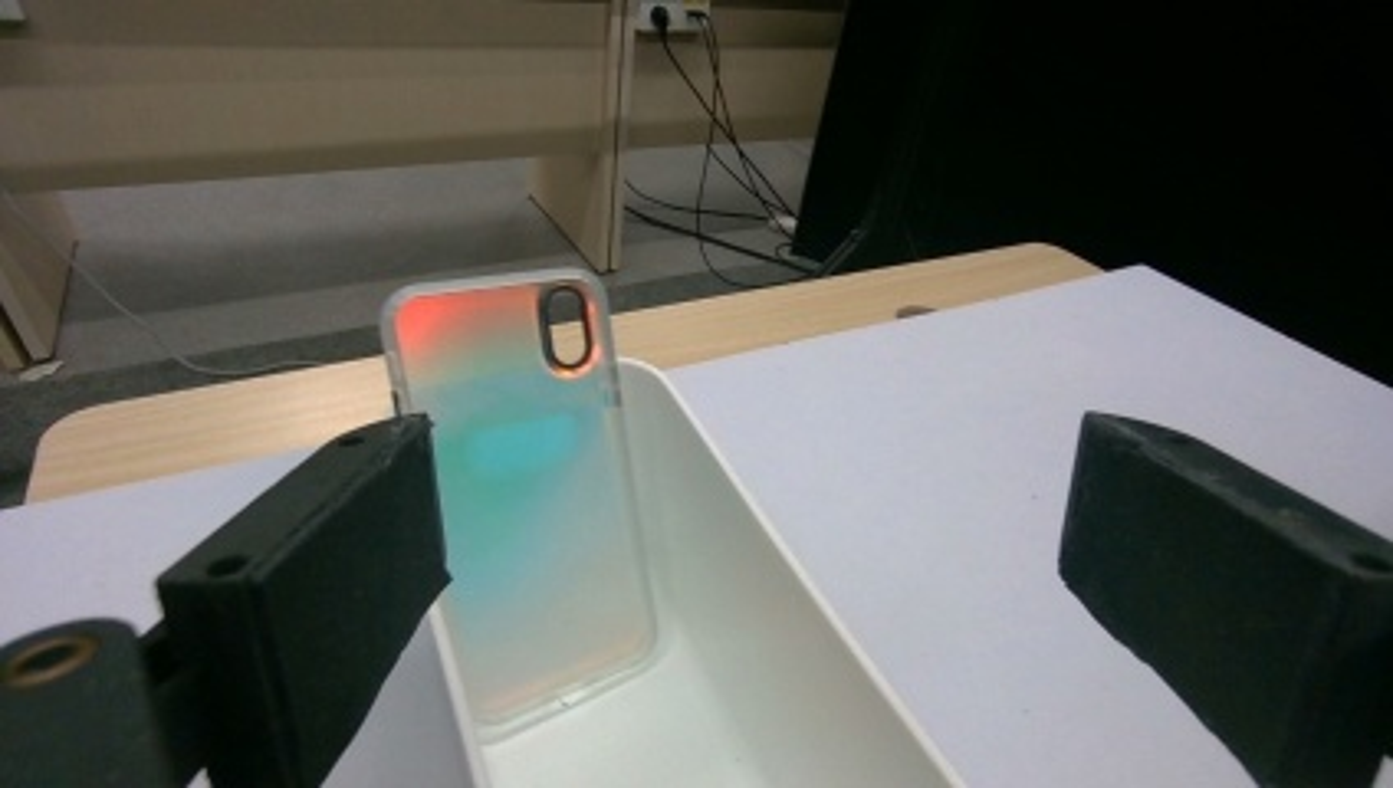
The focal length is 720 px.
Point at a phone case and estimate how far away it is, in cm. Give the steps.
Location: (504, 369)
Opposite edges: (486, 278), (570, 703)
Span in pixels = √((570 − 486)² + (703 − 278)²) = 433 px
Physical span ≈ 15.4 cm
Distance from the camera = focal length × physical span / span in pixels = 720 × 15.4 / 433 = 25.6 cm
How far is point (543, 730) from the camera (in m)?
0.247
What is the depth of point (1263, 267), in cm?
101.9
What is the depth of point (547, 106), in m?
1.551
